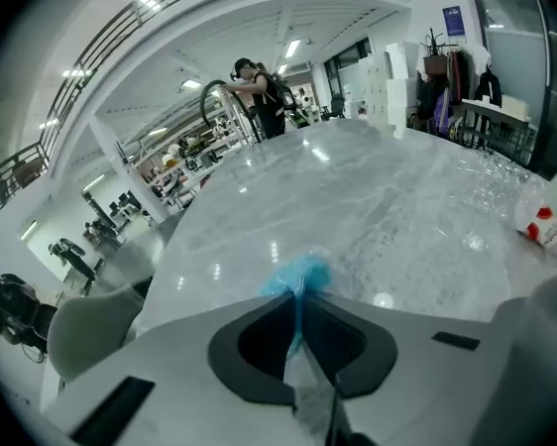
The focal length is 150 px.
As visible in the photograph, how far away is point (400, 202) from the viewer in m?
0.14

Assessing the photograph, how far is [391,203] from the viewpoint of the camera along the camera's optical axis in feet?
0.49

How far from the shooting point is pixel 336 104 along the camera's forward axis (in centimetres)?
319.0

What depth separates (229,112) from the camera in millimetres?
1686

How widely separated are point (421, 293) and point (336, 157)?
0.29m

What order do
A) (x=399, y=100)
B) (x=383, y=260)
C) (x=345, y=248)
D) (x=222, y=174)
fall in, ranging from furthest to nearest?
(x=399, y=100)
(x=222, y=174)
(x=345, y=248)
(x=383, y=260)

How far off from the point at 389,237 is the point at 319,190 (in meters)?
0.12

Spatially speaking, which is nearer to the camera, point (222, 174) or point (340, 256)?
point (340, 256)

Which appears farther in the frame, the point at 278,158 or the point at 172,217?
the point at 172,217

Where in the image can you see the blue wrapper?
(299, 273)

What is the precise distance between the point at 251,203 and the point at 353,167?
0.635ft

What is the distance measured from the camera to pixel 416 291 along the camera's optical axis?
0.265 ft

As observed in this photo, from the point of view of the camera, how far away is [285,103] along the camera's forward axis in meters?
1.30

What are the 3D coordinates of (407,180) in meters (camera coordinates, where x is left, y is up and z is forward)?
(-0.181, 0.060, 0.163)

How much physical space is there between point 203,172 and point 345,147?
8.657 ft

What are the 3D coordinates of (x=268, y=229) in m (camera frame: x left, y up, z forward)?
(0.014, -0.009, 0.197)

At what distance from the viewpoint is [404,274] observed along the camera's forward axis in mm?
94

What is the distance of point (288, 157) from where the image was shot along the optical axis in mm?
383
